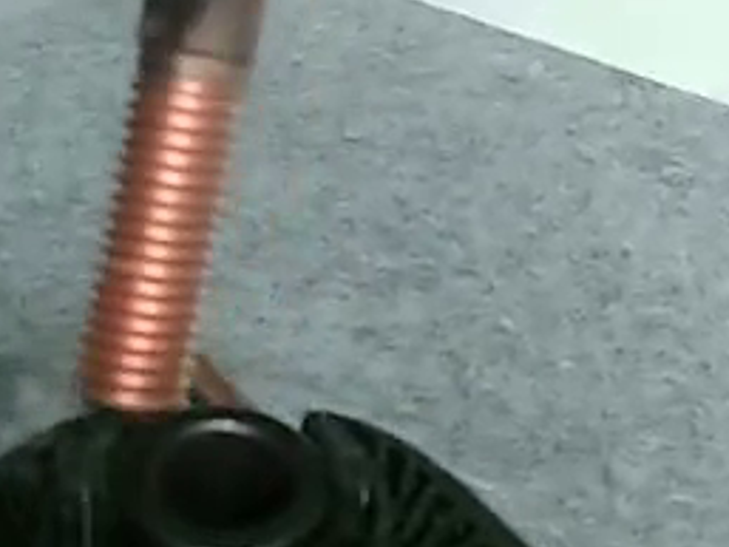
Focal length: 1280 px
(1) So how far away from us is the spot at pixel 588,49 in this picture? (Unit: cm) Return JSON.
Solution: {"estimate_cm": 52.0}
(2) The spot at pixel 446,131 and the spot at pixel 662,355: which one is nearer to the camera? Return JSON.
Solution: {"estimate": "spot at pixel 662,355"}
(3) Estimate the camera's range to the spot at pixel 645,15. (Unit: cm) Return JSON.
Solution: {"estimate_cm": 49.9}
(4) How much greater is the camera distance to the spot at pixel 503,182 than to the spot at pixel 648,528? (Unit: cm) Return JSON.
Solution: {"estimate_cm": 13.2}
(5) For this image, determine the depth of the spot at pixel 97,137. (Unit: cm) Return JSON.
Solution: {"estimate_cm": 42.4}
